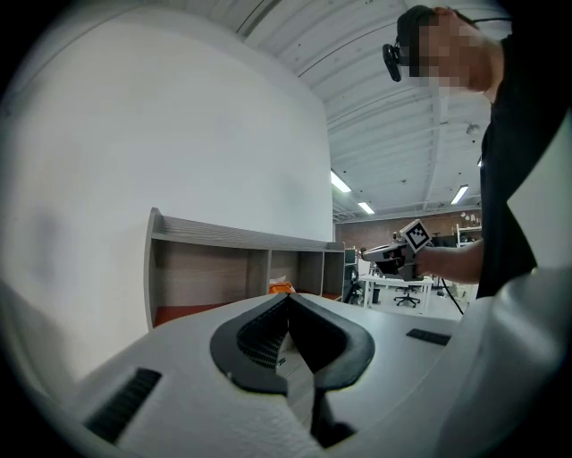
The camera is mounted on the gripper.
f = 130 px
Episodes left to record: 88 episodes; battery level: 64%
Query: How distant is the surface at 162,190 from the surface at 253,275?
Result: roughly 397 millimetres
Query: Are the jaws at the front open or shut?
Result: They look closed
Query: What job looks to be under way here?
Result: Apparently handling items at a shelf
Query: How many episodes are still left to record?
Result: 88 episodes
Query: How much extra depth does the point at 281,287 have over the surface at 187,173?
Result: roughly 126 millimetres
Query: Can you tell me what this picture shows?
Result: A fisheye view past black gripper jaws shows a low grey shelf unit against a white wall, with someone in dark clothing on the right and a workspace in the background.
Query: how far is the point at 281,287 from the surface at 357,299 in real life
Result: roughly 3276 millimetres
